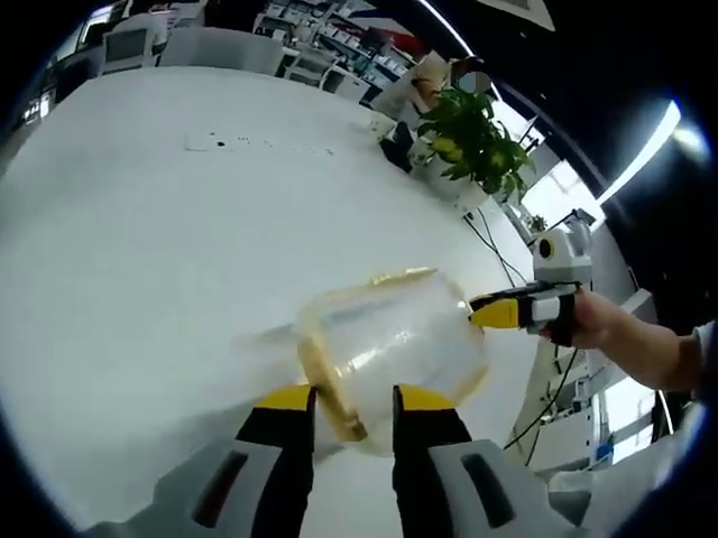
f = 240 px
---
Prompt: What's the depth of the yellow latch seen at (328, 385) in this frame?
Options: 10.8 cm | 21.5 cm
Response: 10.8 cm

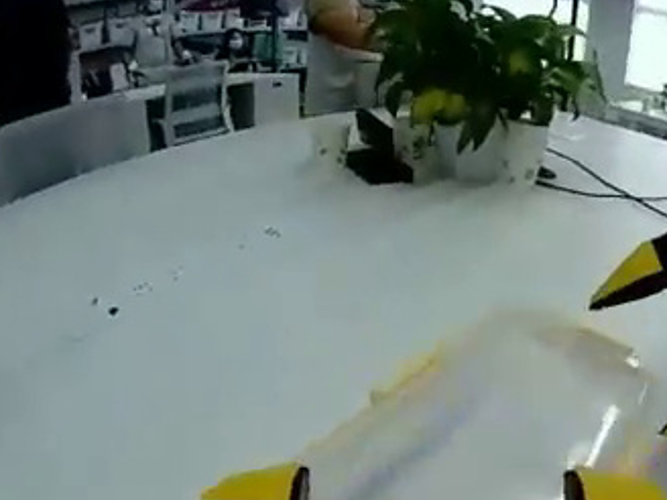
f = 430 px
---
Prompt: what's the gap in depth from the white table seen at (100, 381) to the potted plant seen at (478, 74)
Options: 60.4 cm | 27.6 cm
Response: 27.6 cm

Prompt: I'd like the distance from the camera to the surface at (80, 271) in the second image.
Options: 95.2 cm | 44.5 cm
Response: 44.5 cm

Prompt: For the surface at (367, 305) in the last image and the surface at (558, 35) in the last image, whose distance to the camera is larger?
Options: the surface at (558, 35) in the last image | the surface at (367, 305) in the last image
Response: the surface at (558, 35) in the last image

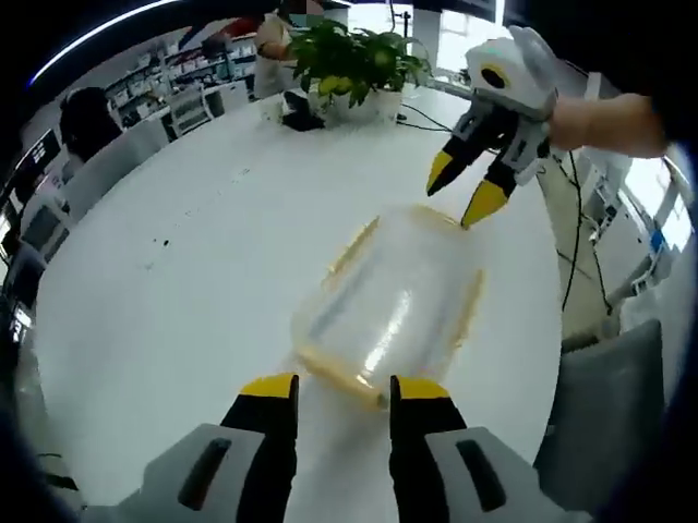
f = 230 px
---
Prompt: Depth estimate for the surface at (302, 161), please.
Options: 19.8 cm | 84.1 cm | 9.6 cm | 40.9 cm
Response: 40.9 cm

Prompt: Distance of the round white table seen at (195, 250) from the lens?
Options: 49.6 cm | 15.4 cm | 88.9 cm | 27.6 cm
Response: 27.6 cm

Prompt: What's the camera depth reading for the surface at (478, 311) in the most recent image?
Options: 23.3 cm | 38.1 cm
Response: 23.3 cm

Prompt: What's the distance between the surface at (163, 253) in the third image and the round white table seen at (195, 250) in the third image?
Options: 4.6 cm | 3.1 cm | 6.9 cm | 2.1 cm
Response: 6.9 cm

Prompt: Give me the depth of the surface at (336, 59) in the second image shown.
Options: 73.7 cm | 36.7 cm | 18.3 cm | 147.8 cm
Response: 147.8 cm

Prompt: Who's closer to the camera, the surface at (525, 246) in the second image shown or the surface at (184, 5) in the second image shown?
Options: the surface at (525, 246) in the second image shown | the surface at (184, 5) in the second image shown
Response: the surface at (525, 246) in the second image shown

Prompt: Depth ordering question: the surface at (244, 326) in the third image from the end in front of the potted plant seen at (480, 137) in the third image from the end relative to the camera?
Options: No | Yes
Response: Yes

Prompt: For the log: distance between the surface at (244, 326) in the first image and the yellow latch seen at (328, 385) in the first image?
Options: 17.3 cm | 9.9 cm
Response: 9.9 cm

